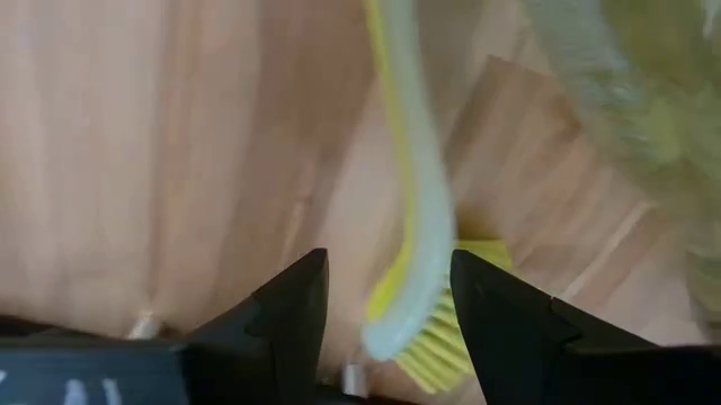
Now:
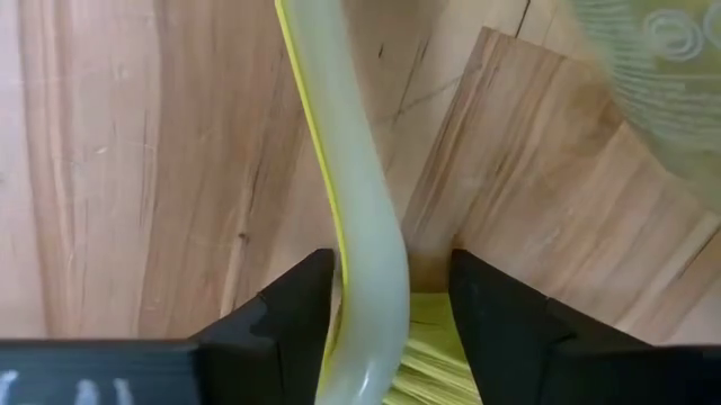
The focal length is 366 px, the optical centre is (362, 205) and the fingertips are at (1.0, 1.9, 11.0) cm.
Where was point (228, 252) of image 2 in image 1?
[291, 212]
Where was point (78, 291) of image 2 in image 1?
[177, 239]
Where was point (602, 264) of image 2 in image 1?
[570, 228]
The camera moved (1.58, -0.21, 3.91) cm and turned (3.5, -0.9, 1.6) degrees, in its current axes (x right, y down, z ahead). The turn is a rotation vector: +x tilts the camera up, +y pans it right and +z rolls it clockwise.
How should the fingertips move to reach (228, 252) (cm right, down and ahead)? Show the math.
In image 1: (291, 212)
Lens distortion: small
Without the rotation = (291, 212) rotated by (-3.5, 0.9, -1.6) degrees = (297, 236)
Parallax in x = 297 - 228 = 69 px
Pixels from centre = 297 - 362 = -65 px
Depth = (focal length * move right - pixels from centre * move ahead) / parallax = (366 * 1.58 - (-65) * 3.91) / 69 = (578.28 - (-254.15)) / 69 = 832.43 / 69 = 12.1 cm
Right of the camera = (x - centre x) * depth / focal length = (228 - 362) * 12.1 / 366 = -4.4 cm
Down from the camera = (y - centre y) * depth / focal length = (252 - 205) * 12.1 / 366 = 1.6 cm
From the fingertips = (right, down, depth) - fingertips = (-4.4, 1.6, 12.1) - (1.0, 1.9, 11.0) = (-5.4, -0.3, 1.1) cm
Is that point where the fingertips would close? no
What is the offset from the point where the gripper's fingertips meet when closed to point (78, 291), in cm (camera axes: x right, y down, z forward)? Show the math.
In image 1: (177, 239)
Lens distortion: small
Without the rotation = (177, 239) rotated by (-3.5, 0.9, -1.6) degrees = (184, 266)
Parallax in x = 184 - 78 = 106 px
Pixels from centre = 184 - 362 = -178 px
Depth = (focal length * move right - pixels from centre * move ahead) / parallax = (366 * 1.58 - (-178) * 3.91) / 106 = (578.28 - (-695.98)) / 106 = 1274.26 / 106 = 12.0 cm
Right of the camera ≈ -9.5 cm
Down from the camera ≈ 2.9 cm
From the fingertips = (right, down, depth) - fingertips = (-9.5, 2.9, 12.0) - (1.0, 1.9, 11.0) = (-10.5, 1.0, 1.0) cm
Is that point where the fingertips would close? no
